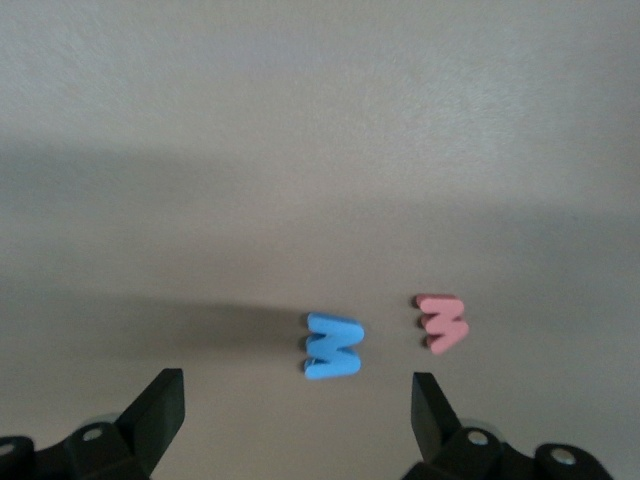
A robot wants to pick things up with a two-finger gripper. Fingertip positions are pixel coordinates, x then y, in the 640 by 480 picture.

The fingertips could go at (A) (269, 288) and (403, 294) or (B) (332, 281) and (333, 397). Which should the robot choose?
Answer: B

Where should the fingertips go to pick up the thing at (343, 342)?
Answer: [[285, 342], [380, 344]]

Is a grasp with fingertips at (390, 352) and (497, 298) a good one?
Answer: Yes

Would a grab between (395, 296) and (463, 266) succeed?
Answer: No

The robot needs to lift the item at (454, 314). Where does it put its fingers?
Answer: [[403, 329], [479, 307]]

